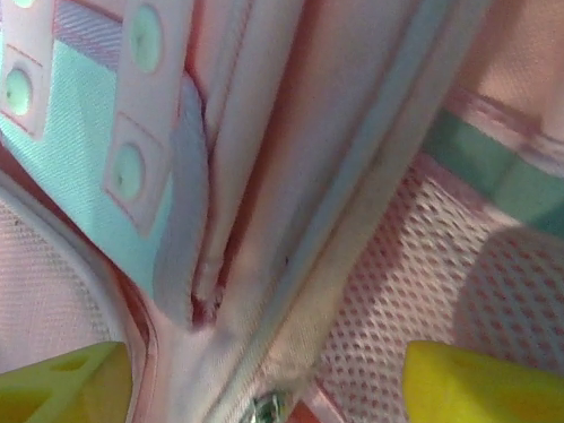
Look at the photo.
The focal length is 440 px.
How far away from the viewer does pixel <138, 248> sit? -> It's about 11.1 cm away.
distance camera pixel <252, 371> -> 10.1 cm from the camera.
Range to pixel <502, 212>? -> Somewhere near 8.4 cm.
